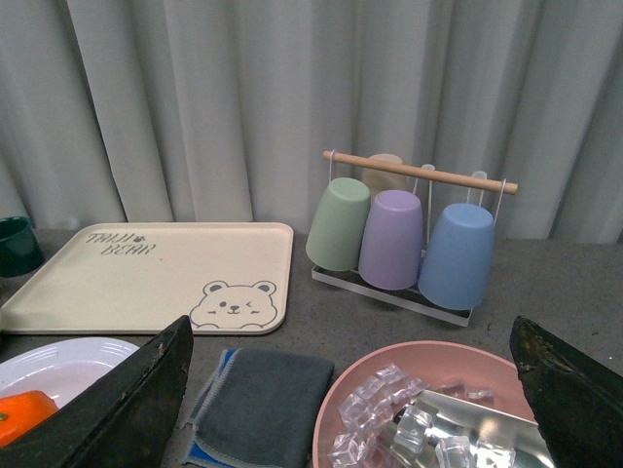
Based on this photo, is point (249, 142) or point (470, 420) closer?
point (470, 420)

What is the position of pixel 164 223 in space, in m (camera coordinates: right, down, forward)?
(-0.269, -0.028, 0.708)

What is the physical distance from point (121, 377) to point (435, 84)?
624 mm

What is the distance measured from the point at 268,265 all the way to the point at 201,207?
0.17 metres

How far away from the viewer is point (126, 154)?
0.61 m

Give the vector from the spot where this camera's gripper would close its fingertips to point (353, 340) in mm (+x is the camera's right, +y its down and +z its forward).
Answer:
(44, 104, 380)

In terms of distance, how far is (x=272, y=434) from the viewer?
14.06 inches

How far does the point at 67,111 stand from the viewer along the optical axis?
590 mm

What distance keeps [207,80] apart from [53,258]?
382 millimetres

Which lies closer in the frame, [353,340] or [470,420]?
[470,420]

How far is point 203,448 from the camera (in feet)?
1.15

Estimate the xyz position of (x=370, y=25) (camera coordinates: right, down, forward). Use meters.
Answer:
(0.084, -0.304, 0.551)

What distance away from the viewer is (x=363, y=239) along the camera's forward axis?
0.49 metres

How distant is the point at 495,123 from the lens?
59.3cm

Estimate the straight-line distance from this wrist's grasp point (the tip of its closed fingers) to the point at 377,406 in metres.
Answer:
0.25

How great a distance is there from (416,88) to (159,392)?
57.6 centimetres

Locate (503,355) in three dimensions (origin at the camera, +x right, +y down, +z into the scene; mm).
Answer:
(229, 139, 459)

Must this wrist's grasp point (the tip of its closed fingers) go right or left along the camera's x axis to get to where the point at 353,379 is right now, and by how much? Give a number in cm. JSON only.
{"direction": "right", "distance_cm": 2.7}

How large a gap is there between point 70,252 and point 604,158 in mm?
898

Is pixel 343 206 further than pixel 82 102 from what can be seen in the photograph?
No

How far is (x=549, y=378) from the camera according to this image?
0.278ft

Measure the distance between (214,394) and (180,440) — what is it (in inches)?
1.98

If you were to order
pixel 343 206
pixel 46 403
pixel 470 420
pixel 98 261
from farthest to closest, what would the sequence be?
pixel 98 261
pixel 343 206
pixel 46 403
pixel 470 420

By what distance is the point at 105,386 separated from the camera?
73mm

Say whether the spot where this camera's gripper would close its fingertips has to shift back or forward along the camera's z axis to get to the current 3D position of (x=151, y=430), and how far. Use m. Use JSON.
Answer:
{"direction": "back", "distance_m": 0.021}

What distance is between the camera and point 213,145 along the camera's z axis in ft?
2.00

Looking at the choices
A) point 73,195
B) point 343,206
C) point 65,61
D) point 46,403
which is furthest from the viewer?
point 73,195
